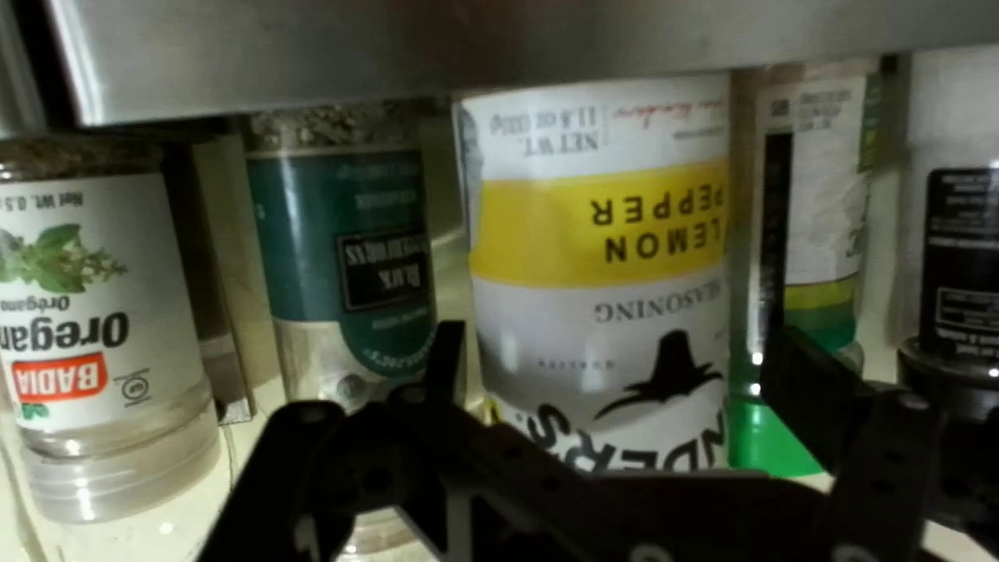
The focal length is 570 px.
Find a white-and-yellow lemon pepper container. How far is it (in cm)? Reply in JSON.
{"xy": [601, 226], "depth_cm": 11.8}
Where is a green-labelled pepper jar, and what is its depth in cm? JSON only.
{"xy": [342, 257], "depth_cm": 13.0}
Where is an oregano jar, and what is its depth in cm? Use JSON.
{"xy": [101, 312], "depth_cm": 13.5}
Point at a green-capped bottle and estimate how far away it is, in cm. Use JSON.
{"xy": [819, 257], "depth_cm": 15.7}
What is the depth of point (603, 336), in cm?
12.4
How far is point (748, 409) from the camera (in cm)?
17.1
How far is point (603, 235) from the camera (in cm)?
11.9
